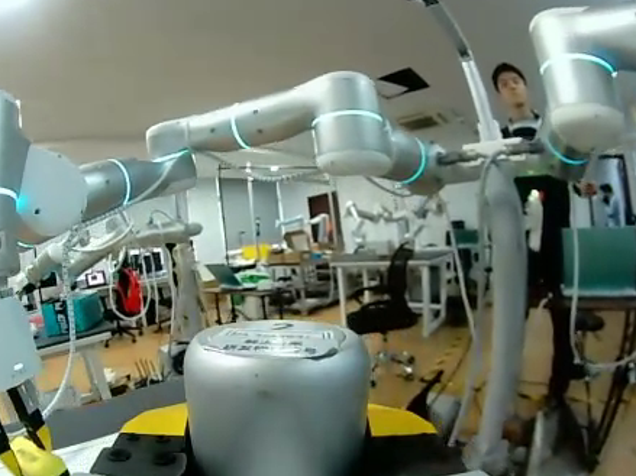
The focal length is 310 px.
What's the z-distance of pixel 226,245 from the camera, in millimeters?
around 4737 mm
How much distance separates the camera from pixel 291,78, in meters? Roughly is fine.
around 2.78 m
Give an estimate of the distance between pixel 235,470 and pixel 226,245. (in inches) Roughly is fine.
around 193 in
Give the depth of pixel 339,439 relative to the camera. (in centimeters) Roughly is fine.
around 6 cm
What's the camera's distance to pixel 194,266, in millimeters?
around 2089 mm
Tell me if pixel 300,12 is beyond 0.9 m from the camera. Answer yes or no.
yes
